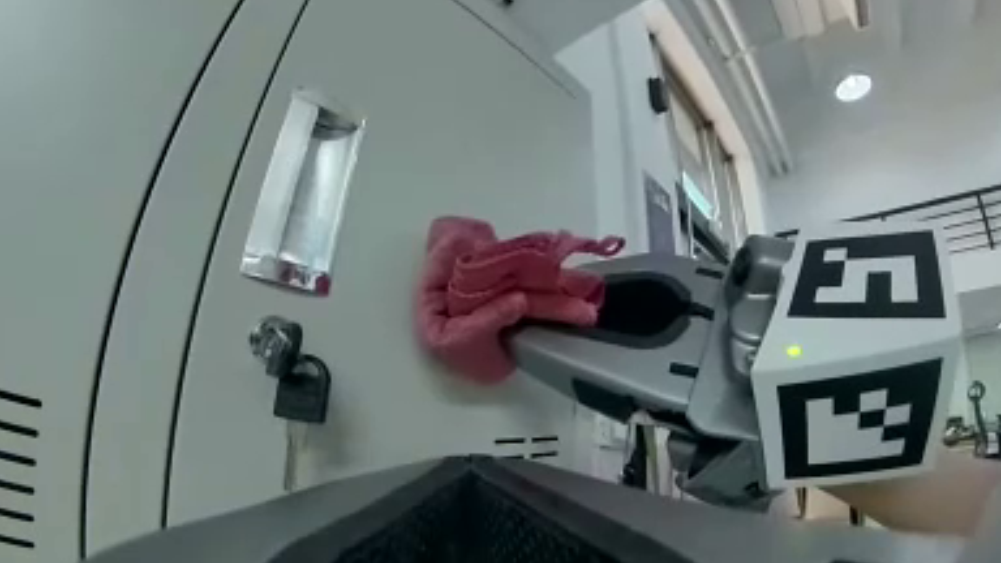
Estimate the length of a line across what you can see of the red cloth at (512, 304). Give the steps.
Real size ≈ 8.9 cm
Opposite edges: (418, 292), (596, 316)
Apparent size = √((596 - 418)² + (316 - 292)²) = 180 px
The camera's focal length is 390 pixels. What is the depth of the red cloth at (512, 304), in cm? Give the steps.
Depth = focal length · real size / apparent size = 390 · 8.9 / 180 = 19.3 cm
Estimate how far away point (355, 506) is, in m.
0.08
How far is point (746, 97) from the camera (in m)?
3.51
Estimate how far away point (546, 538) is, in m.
0.07
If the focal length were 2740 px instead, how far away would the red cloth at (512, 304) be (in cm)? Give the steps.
Depth = focal length · real size / apparent size = 2740 · 8.9 / 180 = 135.5 cm
